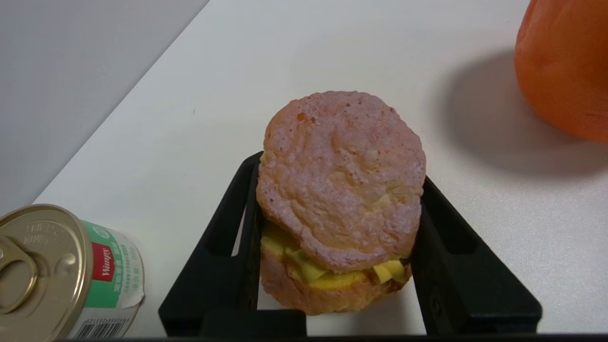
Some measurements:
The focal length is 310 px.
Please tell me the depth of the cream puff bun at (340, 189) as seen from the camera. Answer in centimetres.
8.3 centimetres
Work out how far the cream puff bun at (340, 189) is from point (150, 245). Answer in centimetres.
12.1 centimetres
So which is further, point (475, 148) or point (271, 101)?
point (271, 101)
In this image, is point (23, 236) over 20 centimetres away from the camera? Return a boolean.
false
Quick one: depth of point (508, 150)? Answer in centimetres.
13.9 centimetres
